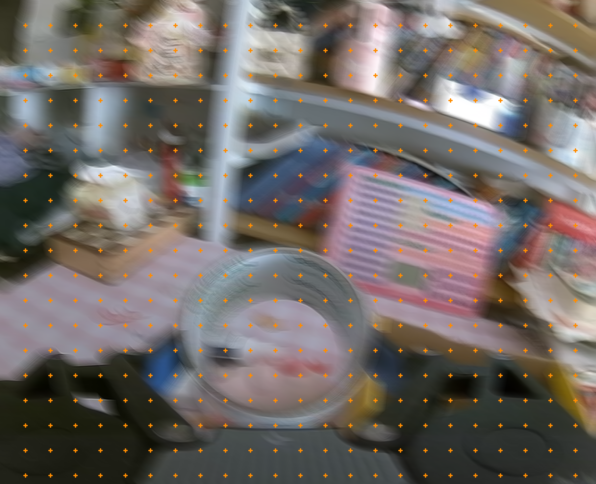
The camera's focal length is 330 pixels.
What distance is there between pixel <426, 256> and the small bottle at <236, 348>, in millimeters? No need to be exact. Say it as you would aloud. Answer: three hundred ninety-eight millimetres
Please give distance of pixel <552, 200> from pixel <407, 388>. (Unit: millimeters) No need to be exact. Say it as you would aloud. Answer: seven hundred sixty-three millimetres
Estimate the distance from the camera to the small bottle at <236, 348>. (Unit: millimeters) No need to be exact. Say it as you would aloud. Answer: three hundred twenty-six millimetres
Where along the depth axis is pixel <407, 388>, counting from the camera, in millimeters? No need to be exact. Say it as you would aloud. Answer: seventy-one millimetres
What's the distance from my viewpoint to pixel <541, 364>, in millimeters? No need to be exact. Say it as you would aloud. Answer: two hundred eighty-three millimetres
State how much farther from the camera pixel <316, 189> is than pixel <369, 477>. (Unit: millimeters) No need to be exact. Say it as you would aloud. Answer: six hundred twenty-five millimetres
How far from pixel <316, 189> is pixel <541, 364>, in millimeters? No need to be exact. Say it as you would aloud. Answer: five hundred ten millimetres
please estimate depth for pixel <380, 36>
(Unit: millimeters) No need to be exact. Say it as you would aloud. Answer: four hundred sixty-seven millimetres
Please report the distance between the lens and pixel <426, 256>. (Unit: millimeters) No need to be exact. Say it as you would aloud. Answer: five hundred eighty-one millimetres
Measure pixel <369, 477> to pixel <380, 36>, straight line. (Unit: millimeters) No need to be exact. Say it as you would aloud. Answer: five hundred seventy-eight millimetres
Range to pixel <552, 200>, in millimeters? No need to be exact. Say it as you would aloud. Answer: five hundred ninety millimetres
